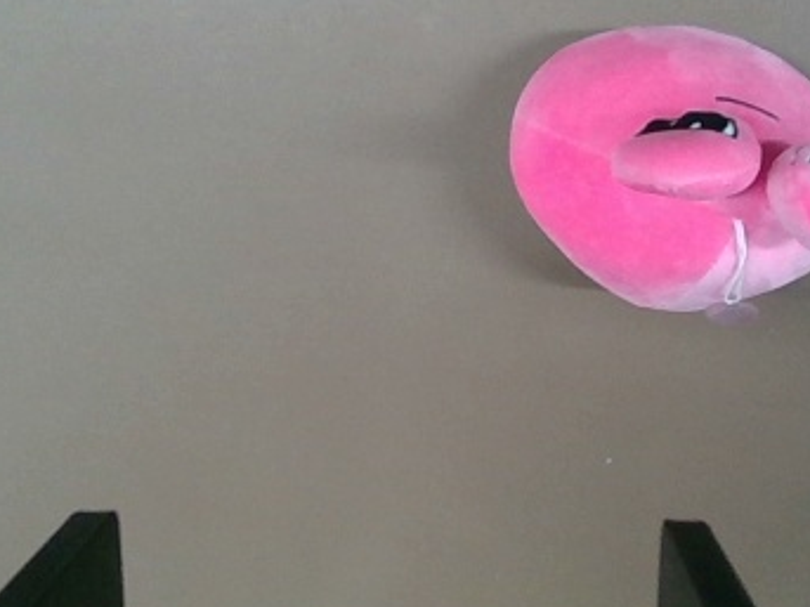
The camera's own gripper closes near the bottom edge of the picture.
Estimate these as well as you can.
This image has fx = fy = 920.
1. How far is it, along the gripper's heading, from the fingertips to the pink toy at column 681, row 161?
22.7cm.
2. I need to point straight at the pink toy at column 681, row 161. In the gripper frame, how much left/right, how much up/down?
Right by 10.7cm and up by 7.2cm.
